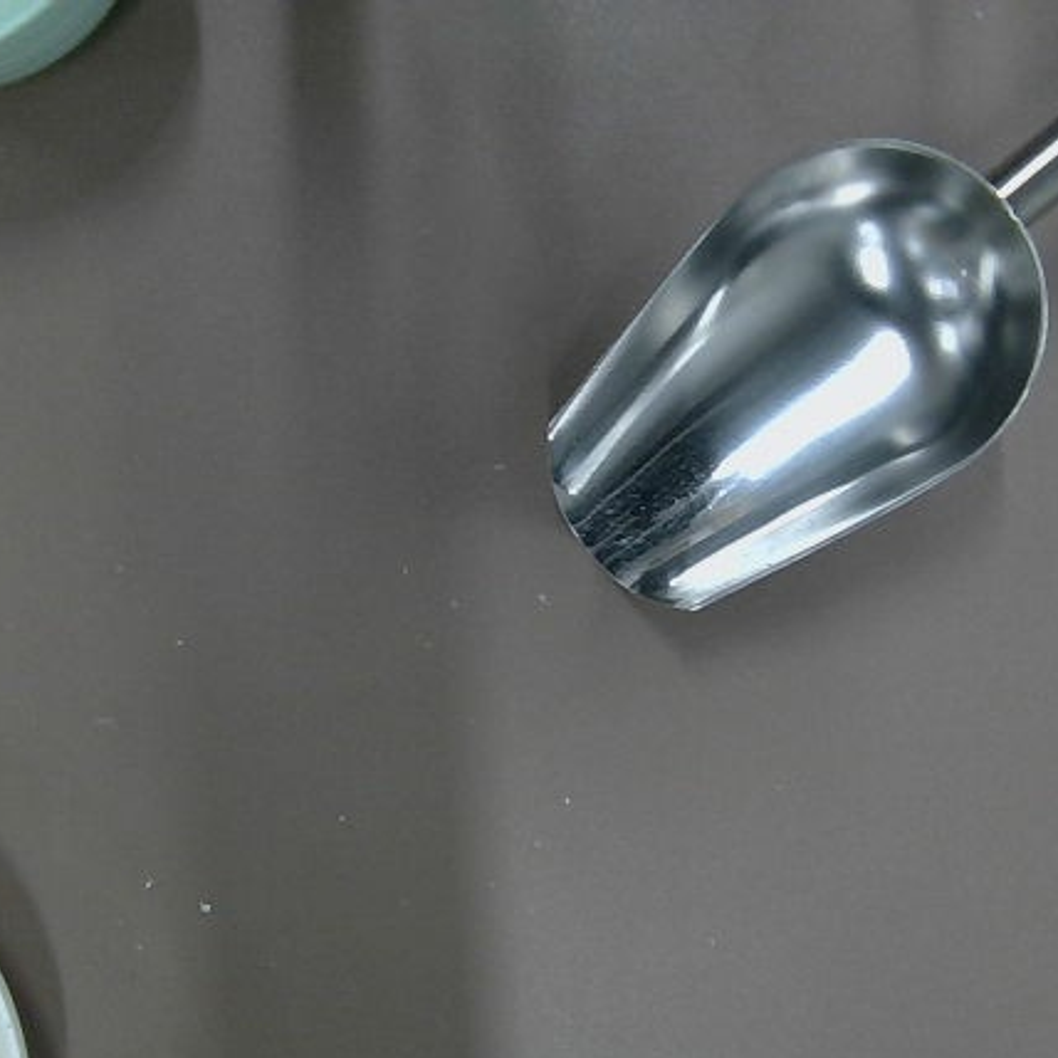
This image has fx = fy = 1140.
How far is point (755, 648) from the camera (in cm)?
34.9
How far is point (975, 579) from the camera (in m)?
0.35
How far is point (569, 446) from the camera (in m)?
0.34
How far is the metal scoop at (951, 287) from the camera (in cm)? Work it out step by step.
True size ≈ 8.3 cm
Opposite edges: (835, 148), (1030, 381)
Size in pixels = sqrt((1030 - 835)^2 + (381 - 148)^2) = 304 px
Depth = focal length * true size / size in pixels = 1140 * 8.3 / 304 = 31.1 cm
